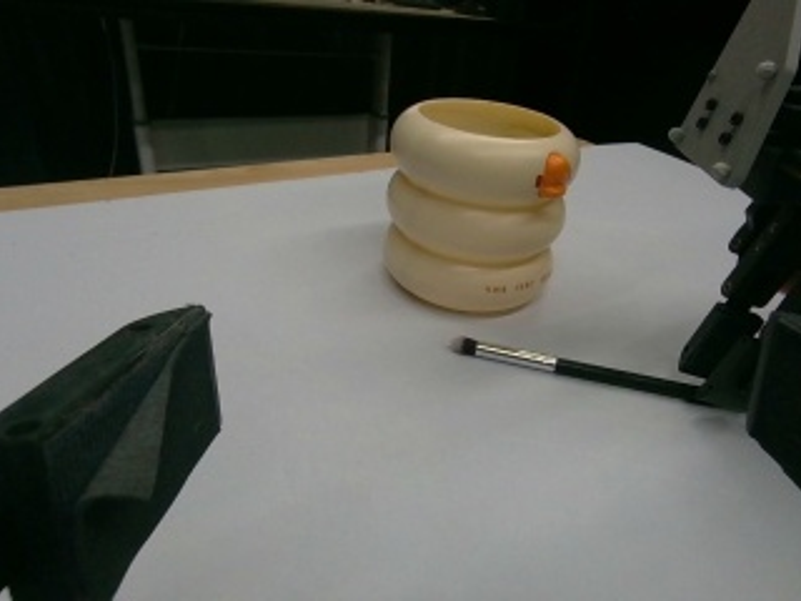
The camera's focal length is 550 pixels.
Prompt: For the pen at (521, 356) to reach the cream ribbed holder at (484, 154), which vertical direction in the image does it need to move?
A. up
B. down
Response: A

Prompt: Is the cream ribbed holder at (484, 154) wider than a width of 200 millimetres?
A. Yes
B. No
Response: B

